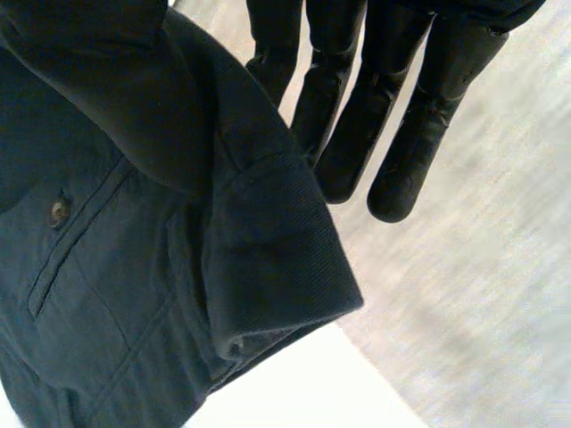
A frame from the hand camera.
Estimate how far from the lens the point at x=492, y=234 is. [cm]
around 56.0 cm

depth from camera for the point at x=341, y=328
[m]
around 0.690 m

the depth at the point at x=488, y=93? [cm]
around 55.5 cm

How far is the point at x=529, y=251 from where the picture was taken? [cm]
around 53.7 cm

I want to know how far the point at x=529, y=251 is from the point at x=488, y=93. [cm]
around 25.7 cm

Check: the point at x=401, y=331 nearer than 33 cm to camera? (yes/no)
no

